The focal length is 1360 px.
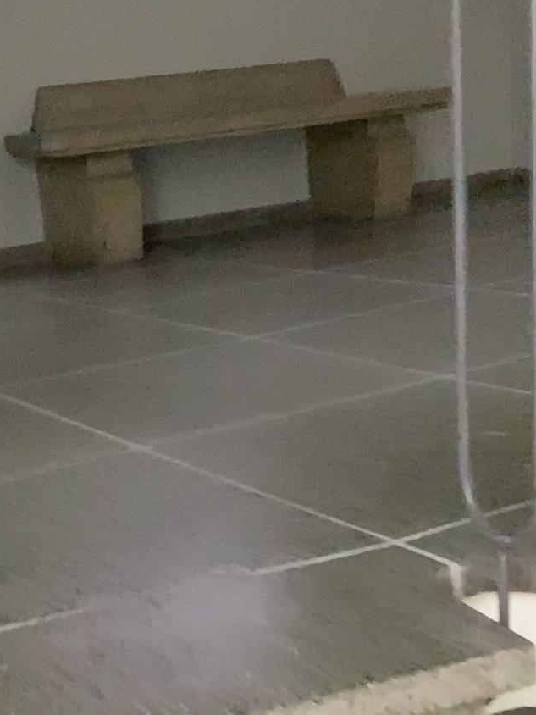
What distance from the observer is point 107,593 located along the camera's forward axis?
1658 millimetres

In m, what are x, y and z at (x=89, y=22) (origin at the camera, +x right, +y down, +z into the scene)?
(-0.66, -1.22, 5.06)

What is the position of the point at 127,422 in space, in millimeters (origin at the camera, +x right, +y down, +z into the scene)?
(-261, 120, 2508)

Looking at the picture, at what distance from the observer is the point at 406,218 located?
16.6ft

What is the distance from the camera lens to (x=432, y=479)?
2.07 m

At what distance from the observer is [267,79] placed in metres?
5.11

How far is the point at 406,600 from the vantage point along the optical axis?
159 cm

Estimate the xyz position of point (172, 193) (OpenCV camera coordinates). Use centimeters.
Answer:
(-35, -60, 502)

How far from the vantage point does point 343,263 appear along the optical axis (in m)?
4.26

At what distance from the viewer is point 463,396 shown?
242cm

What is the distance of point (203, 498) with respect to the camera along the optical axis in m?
2.02

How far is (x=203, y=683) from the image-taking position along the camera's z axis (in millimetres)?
1391
